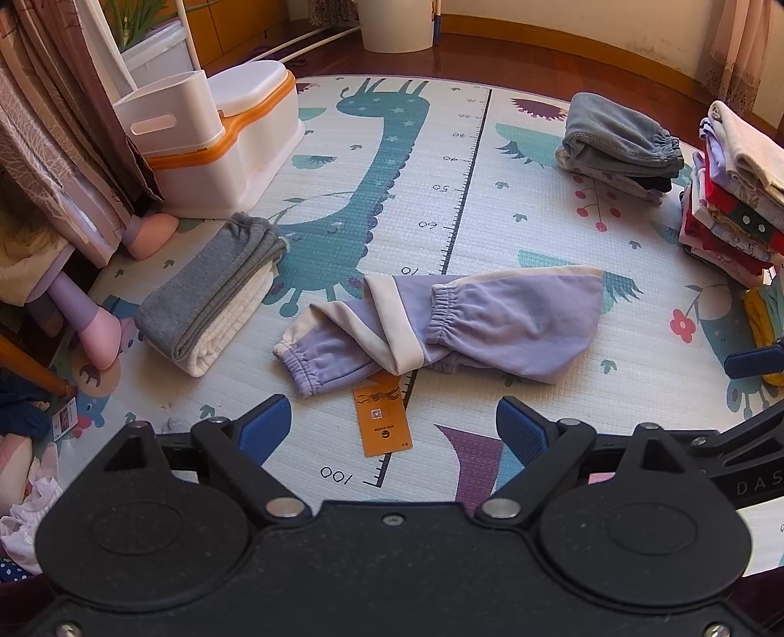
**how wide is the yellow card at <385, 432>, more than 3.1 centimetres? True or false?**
true

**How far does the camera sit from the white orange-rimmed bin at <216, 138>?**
approx. 50.5 centimetres

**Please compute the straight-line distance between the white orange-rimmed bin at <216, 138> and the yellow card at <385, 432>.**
approx. 52.5 centimetres

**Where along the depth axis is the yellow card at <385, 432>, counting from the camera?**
approx. 41.4 centimetres

